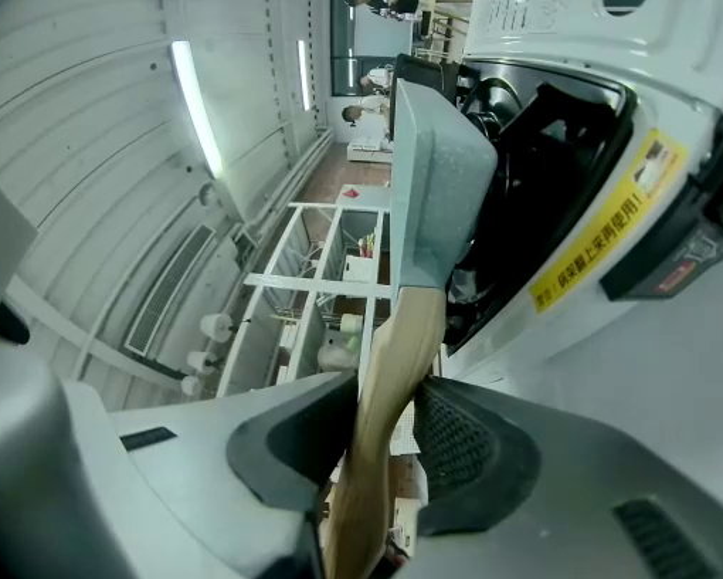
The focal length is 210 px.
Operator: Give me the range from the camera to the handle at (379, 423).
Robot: around 0.09m
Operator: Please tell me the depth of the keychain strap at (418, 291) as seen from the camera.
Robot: not in view
